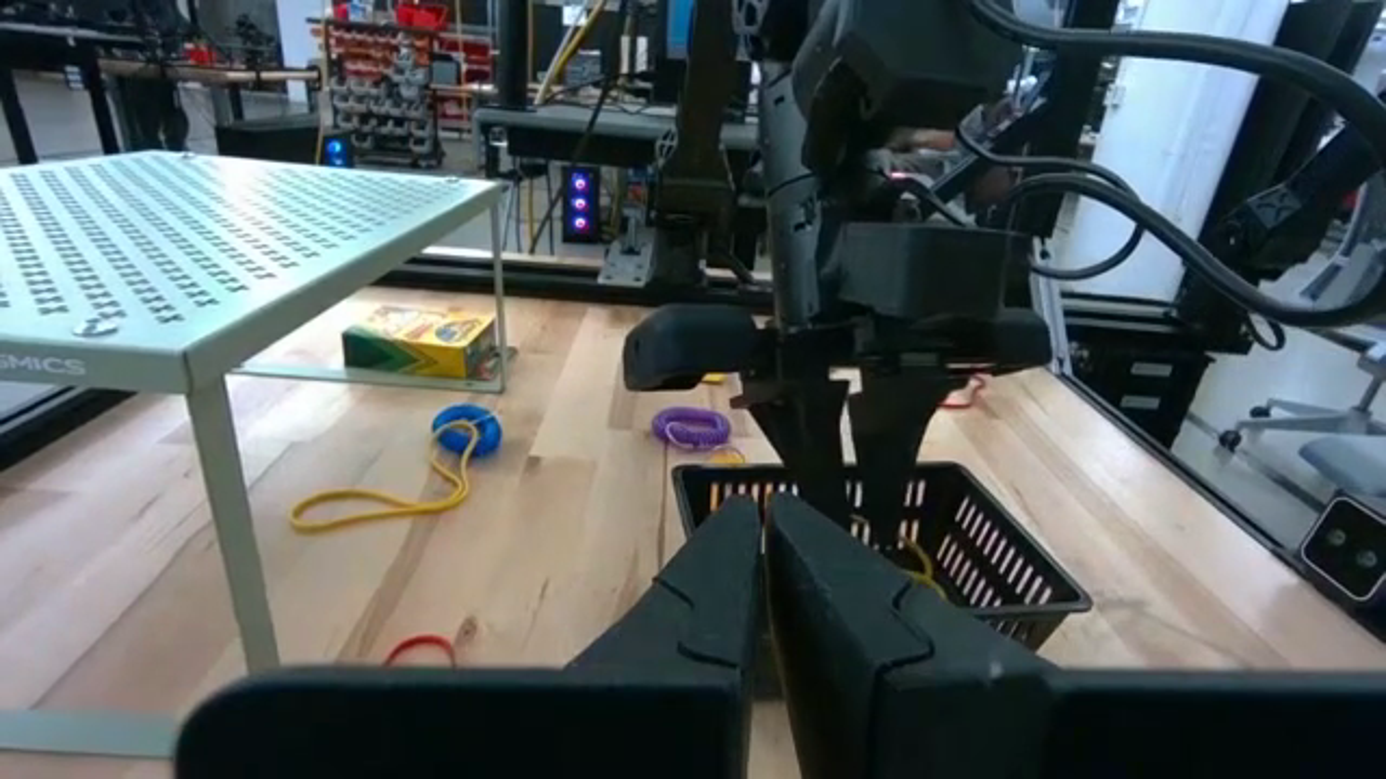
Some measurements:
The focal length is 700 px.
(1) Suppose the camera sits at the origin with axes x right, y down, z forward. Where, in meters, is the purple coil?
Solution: (-0.007, 0.023, 0.492)
